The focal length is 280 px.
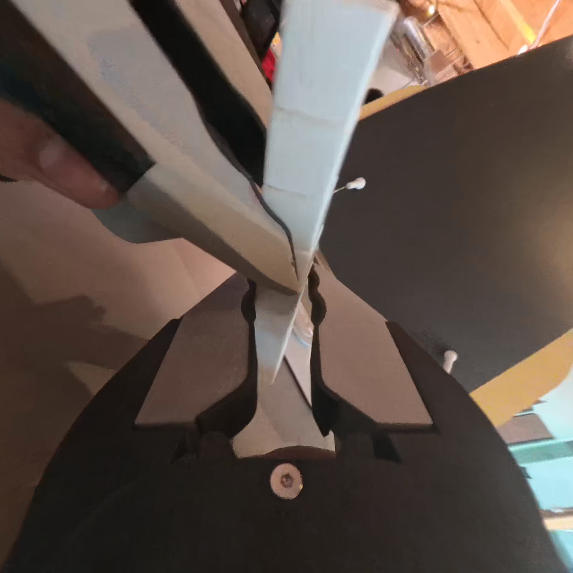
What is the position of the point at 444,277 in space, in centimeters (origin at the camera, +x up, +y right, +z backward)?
(0.8, 15.5, -27.3)

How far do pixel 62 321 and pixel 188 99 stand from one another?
141 mm

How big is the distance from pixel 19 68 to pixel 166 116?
2.5 cm

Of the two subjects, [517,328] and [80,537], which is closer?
[80,537]

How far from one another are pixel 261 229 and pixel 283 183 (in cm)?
1.5

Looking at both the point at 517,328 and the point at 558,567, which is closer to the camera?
the point at 558,567

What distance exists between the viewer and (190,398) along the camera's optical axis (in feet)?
0.221

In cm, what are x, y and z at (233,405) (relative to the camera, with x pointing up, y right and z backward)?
(-3.0, -1.3, -6.8)

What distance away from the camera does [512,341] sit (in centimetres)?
27.7

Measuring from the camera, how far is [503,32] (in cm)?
399.7

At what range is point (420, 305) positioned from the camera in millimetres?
267

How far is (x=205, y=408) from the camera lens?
0.065 meters

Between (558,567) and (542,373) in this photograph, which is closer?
(558,567)

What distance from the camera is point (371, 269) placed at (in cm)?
26.3

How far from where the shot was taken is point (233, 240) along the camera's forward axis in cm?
8.0

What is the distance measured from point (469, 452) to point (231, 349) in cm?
6.2

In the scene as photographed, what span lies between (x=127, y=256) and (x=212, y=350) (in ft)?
0.525

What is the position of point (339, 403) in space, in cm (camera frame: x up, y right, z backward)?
(-2.9, 1.3, -6.7)

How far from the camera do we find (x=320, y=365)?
0.077m

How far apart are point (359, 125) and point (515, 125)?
0.598 feet

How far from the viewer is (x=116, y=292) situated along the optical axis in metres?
0.182

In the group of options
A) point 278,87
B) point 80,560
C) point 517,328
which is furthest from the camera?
point 517,328

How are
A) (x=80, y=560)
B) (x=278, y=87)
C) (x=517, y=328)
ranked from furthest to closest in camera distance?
(x=517, y=328)
(x=278, y=87)
(x=80, y=560)
